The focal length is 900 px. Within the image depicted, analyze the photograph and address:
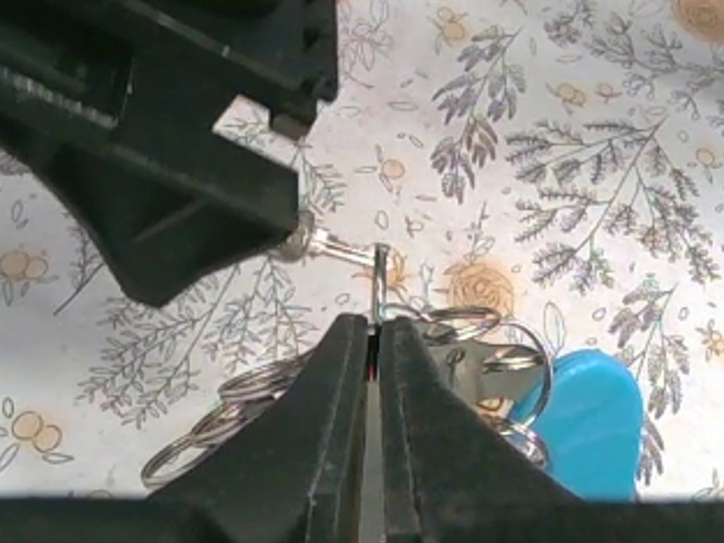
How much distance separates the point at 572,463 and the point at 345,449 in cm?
12.0

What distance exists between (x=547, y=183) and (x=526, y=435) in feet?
0.69

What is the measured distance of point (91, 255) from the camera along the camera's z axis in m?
0.33

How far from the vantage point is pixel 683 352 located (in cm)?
34.9

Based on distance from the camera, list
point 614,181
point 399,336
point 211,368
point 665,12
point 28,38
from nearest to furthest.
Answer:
point 399,336, point 28,38, point 211,368, point 614,181, point 665,12

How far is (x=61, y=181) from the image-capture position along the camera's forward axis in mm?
221

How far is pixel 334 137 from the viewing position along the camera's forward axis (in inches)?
14.62

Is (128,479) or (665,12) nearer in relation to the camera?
(128,479)

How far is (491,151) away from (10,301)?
19.9 centimetres

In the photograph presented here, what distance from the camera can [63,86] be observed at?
0.19m

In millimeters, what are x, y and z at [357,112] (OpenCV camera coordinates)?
(-2, -68, 380)

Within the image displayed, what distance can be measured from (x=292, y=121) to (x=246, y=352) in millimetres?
121

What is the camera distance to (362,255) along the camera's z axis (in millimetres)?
344

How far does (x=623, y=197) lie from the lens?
0.38 m

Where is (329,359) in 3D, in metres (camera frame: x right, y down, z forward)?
(-0.004, 0.012, 0.122)

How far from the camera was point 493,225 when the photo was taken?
363mm

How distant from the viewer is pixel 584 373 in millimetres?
188

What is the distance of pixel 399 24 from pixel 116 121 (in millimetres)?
241

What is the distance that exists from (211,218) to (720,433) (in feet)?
0.69

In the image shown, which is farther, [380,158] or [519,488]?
[380,158]

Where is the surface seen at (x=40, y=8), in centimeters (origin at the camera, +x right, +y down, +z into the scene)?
(-7.1, -5.8, 19.6)

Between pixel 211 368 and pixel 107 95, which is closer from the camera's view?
pixel 107 95

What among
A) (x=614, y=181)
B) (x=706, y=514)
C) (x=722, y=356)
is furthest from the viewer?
(x=614, y=181)
